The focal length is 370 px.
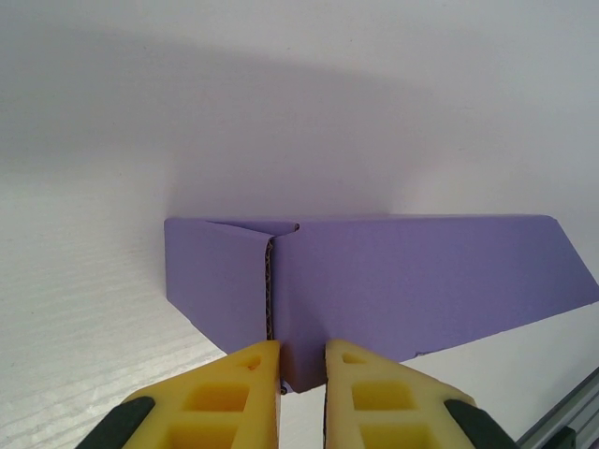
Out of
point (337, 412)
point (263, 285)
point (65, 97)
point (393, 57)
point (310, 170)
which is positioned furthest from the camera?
point (393, 57)

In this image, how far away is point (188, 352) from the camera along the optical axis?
186 millimetres

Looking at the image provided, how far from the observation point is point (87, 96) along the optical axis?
0.152 metres

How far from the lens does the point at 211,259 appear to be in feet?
0.438

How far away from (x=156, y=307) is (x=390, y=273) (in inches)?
4.45

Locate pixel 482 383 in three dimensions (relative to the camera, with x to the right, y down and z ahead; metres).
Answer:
(0.178, 0.151, 0.347)

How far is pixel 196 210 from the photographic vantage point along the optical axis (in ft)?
0.596

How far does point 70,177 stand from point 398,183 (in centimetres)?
19.7

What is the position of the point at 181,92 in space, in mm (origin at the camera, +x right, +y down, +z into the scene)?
(-54, -62, 172)

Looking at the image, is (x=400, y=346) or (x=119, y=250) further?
(x=119, y=250)

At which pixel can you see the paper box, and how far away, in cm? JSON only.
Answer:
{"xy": [421, 281], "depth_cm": 13.5}

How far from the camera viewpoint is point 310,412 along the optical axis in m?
0.234

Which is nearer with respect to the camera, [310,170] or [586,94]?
[310,170]

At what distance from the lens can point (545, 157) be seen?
1.222 feet

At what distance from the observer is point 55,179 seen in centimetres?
14.8

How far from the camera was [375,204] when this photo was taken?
24.8cm

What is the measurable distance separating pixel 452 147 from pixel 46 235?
0.273 meters

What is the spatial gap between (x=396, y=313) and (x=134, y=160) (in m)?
0.128
